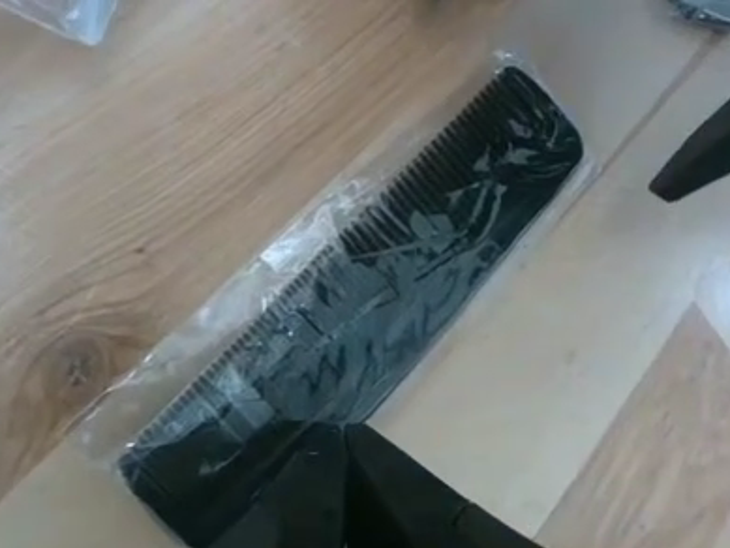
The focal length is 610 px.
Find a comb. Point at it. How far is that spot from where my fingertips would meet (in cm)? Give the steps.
Where the fingertips would meet: at (351, 450), depth ≈ 11.0 cm
Comb: at (342, 334), depth ≈ 11.9 cm
Forward = object depth - fingertip depth = 11.9 - 11.0 = 0.9 cm
Right of the fingertips ≈ -0.1 cm
Down from the fingertips ≈ -2.1 cm
Total distance = sqrt(forward^2 + right^2 + down^2) = sqrt(0.9^2 + (-0.1)^2 + (-2.1)^2) = 2.3 cm
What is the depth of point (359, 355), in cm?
12.0
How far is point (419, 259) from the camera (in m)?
0.127
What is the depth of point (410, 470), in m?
0.085
